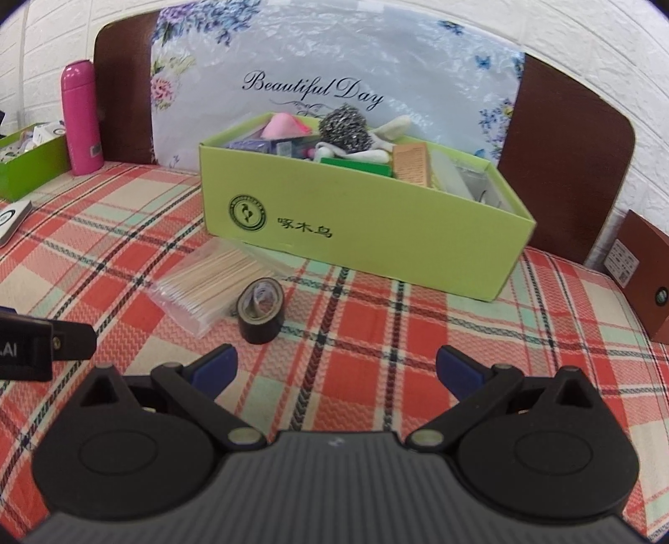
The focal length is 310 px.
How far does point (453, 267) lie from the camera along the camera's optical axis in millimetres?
245

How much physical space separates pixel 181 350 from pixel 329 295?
0.118m

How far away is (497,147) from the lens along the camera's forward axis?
0.319 meters

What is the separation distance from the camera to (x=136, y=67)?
319 mm

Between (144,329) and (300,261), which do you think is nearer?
(144,329)

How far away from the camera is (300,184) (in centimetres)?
22.8

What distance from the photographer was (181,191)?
1.114 feet

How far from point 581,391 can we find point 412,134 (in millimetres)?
333

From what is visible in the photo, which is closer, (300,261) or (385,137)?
(300,261)

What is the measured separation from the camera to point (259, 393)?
0.168 m

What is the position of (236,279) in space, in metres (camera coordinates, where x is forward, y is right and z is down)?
(0.227, -0.075, 0.006)

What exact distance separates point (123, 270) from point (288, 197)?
0.515ft

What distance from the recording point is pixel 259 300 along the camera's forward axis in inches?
7.99

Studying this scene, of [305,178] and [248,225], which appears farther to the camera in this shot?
[248,225]

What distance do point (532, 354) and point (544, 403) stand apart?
0.201 m

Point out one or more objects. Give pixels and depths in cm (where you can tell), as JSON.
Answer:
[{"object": "black tape roll", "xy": [261, 310], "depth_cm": 19.6}, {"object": "lime-green box", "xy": [376, 234], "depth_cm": 24.2}, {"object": "brown box", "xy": [644, 268]}]

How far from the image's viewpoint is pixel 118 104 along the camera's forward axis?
35.9 cm

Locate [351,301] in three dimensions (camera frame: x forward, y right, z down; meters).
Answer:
(0.238, 0.012, 0.023)
